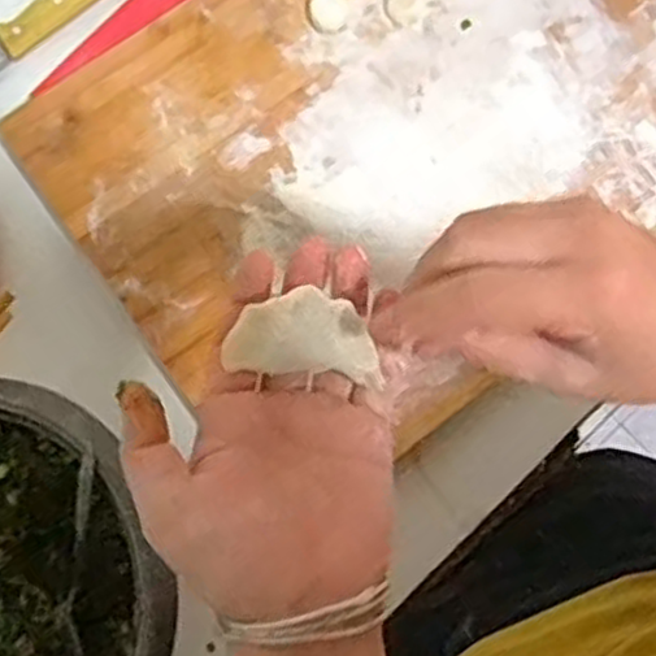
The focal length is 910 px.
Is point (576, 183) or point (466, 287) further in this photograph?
point (576, 183)

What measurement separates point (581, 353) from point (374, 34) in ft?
1.46

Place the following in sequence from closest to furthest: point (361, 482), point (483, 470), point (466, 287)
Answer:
point (466, 287) → point (361, 482) → point (483, 470)

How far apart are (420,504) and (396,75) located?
0.32m

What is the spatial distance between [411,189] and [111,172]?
220 mm

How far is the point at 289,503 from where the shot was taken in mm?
331

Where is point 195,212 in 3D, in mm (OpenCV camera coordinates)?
(-97, -85, 653)

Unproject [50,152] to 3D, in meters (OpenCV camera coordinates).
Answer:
(-0.204, -0.129, 0.653)

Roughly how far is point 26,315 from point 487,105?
0.38m

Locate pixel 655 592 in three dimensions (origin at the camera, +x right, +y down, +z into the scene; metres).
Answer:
(0.163, 0.131, 0.462)

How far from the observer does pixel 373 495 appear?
0.34 m

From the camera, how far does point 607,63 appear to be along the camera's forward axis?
0.69m

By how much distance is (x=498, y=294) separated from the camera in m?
0.29

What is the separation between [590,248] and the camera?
29.3 centimetres

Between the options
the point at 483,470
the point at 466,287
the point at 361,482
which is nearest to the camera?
the point at 466,287

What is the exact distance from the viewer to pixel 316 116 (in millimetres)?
667

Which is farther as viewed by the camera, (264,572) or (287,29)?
(287,29)

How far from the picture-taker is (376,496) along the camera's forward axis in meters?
0.34

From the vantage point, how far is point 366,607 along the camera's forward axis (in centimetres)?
31.5

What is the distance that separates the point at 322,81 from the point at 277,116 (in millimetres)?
44

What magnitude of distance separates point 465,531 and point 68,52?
1.561 ft

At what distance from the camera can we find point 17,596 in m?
0.58

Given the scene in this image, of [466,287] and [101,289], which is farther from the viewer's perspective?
[101,289]
